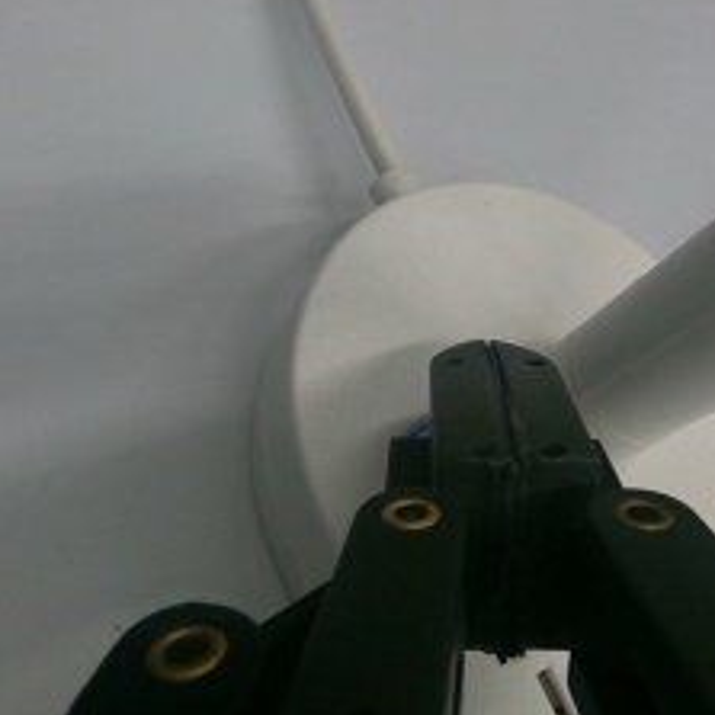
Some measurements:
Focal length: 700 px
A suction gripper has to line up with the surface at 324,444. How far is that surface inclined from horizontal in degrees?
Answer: 1°.
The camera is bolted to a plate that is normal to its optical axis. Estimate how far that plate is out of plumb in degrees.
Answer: 58°.
